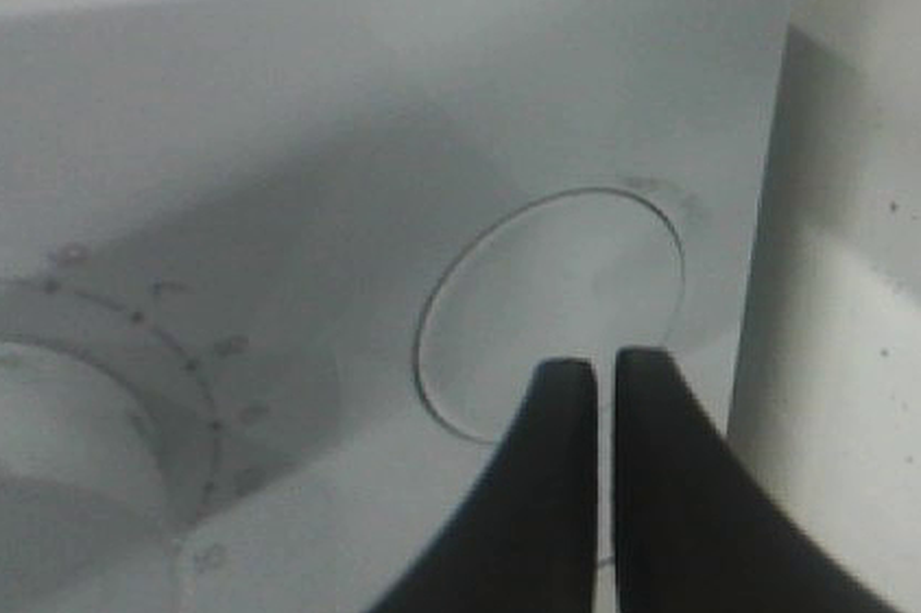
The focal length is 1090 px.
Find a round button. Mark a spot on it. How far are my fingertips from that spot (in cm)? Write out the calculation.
Where the fingertips would meet: pixel (582, 432), depth ≈ 12.0 cm
Round button: pixel (577, 275), depth ≈ 12.6 cm
Ahead = object depth - fingertip depth = 12.6 - 12.0 = 0.6 cm
Right of the fingertips ≈ -0.1 cm
Down from the fingertips ≈ -1.7 cm
Distance = sqrt(ahead^2 + right^2 + down^2) = sqrt(0.6^2 + (-0.1)^2 + (-1.7)^2) = 1.8 cm
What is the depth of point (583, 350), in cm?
13.2
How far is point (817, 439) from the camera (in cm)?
16.1
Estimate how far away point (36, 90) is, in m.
0.087
